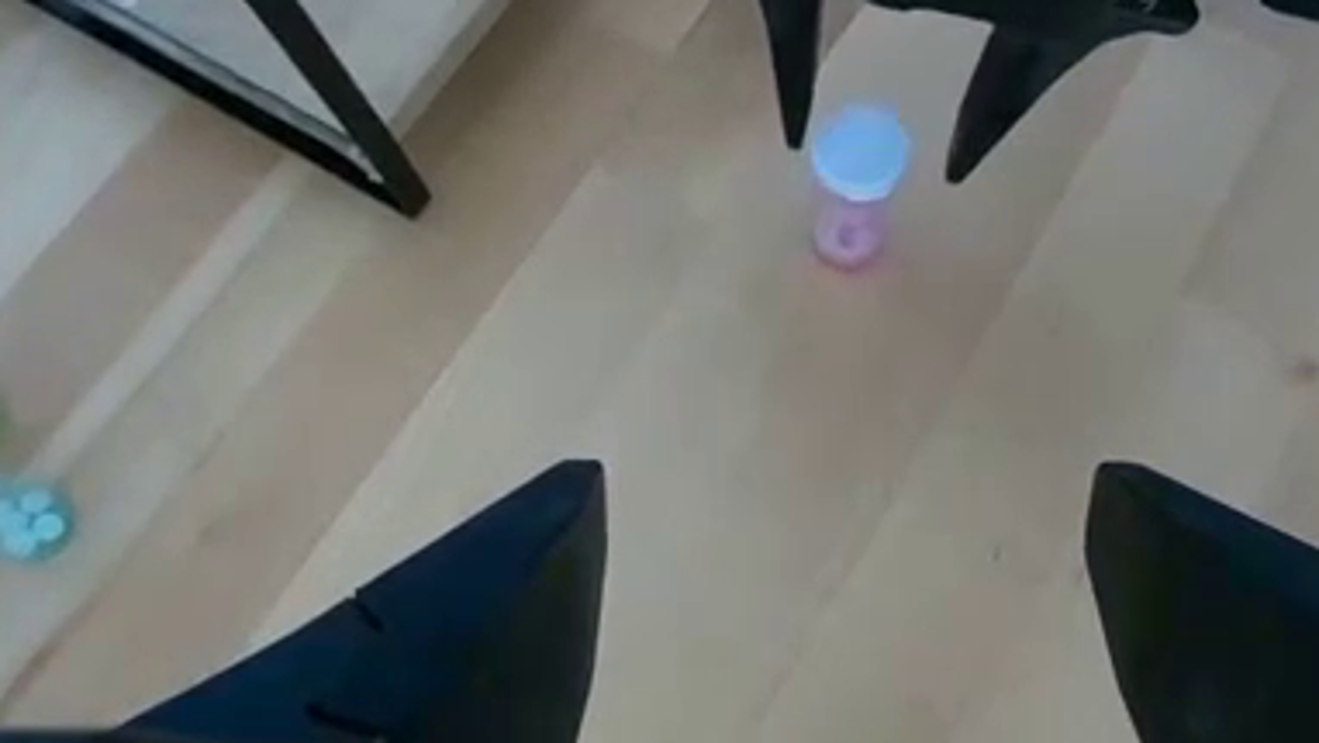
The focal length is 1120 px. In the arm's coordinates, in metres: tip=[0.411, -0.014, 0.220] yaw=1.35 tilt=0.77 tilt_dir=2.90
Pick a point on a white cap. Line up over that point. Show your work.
White cap: pixel (854, 191)
Going straight down, the gripper lands at: (765, 727)
Offset right in the picture ~ 0.023 m
Offset up in the picture ~ 0.132 m
Picture right, in the arm's axes = (cos(yaw), sin(yaw)) = (cos(1.35), sin(1.35)) = (0.219, 0.976)
Picture up, in the arm's axes = (-sin(yaw), cos(yaw)) = (-0.976, 0.219)
Move = offset right * picture right + offset up * picture up = 0.023 * (0.219, 0.976) + 0.132 * (-0.976, 0.219) = (-0.124, 0.051) m
Goal = tip + move = (0.411, -0.014) + (-0.124, 0.051) = (0.287, 0.037) m
Length of the move = sqrt((-0.124)**2 + 0.051**2) = 0.134 m
Lined up before moving (within 0.02 m)? 0.134 >= 0.02, so no
